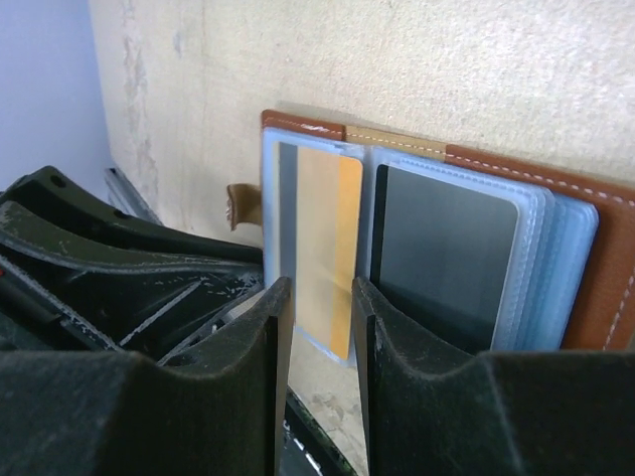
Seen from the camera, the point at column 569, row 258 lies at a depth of 87 millimeters.
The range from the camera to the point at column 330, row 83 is 155 millimeters.
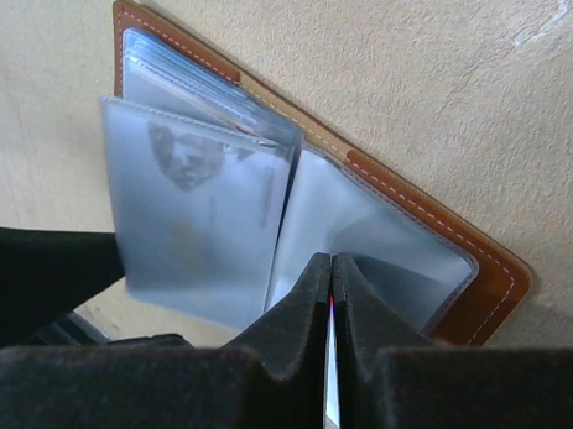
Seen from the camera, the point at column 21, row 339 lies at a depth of 189 millimeters.
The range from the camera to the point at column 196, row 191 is 162 millimeters.
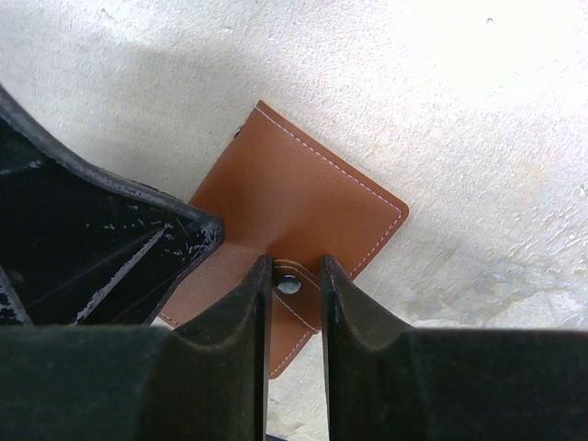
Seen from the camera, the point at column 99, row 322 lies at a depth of 99 millimeters.
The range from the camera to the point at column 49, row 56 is 151 millimeters.
